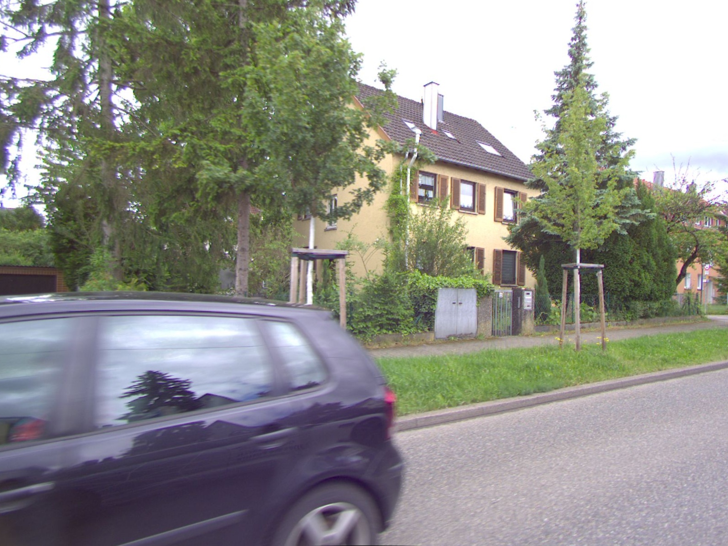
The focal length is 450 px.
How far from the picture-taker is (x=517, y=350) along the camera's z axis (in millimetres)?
8198

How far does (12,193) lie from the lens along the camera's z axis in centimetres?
1224

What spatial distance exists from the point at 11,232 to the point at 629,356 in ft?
139

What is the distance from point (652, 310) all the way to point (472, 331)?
384 inches

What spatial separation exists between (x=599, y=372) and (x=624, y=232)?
992 centimetres

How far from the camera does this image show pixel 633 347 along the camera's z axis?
8.70m

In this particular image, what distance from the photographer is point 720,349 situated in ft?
31.3

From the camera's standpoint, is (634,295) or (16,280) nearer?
(634,295)

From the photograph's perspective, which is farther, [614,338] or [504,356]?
[614,338]

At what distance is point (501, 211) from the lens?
854 inches

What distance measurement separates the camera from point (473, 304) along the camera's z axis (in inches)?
441

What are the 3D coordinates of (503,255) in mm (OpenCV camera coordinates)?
(6787, -851, 21697)

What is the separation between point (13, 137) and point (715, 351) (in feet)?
51.8

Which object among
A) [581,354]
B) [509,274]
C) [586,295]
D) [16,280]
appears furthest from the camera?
[16,280]

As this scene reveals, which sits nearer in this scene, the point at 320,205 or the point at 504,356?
the point at 320,205

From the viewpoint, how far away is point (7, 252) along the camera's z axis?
34.8 metres

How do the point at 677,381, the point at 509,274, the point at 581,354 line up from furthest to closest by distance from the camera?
1. the point at 509,274
2. the point at 581,354
3. the point at 677,381

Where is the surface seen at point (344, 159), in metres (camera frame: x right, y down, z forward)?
(-0.26, -1.41, 5.83)

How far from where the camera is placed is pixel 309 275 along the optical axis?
5.98 m

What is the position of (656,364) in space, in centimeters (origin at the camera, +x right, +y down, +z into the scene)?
(522, 157, 792)

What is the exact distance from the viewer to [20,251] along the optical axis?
34.4m

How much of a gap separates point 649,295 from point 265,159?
49.8ft

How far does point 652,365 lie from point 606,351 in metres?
0.73
